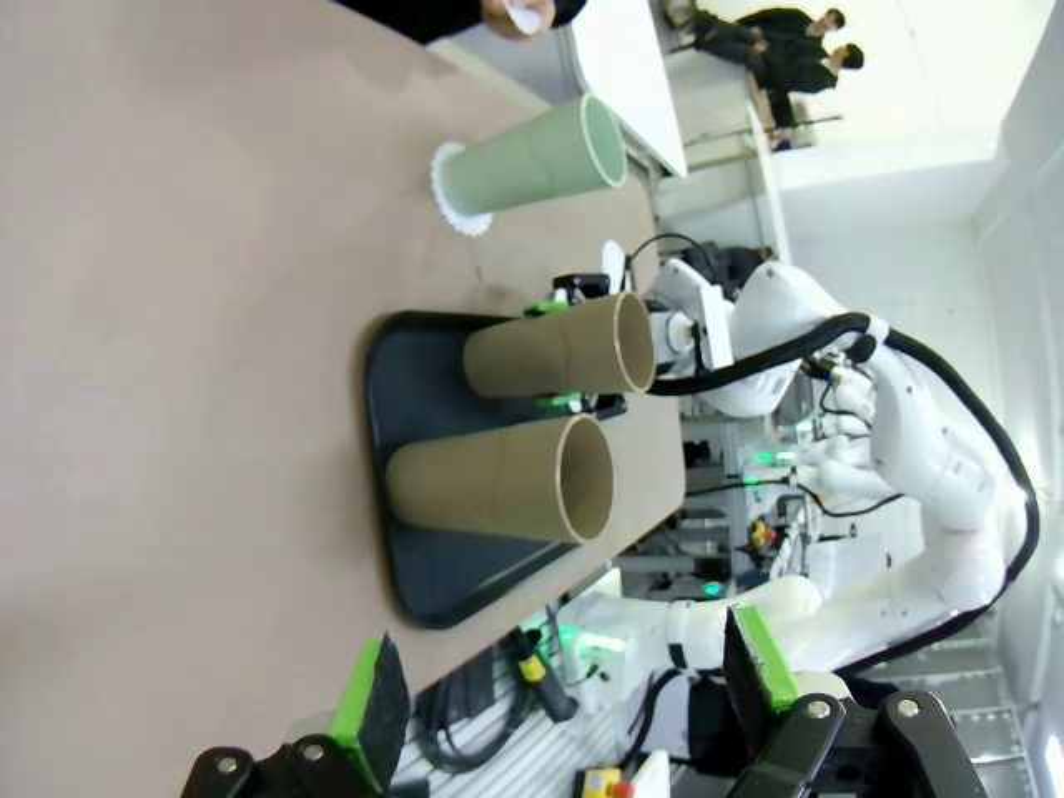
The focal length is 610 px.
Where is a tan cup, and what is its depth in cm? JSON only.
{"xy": [534, 481], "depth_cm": 36.5}
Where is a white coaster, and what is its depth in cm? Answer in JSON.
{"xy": [471, 225], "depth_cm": 57.8}
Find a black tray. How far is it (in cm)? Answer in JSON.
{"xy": [449, 574], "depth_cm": 50.5}
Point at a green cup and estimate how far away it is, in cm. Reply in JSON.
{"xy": [567, 153], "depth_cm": 46.9}
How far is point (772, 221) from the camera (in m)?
3.108
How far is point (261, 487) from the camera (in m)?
0.359
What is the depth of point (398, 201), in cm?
49.1
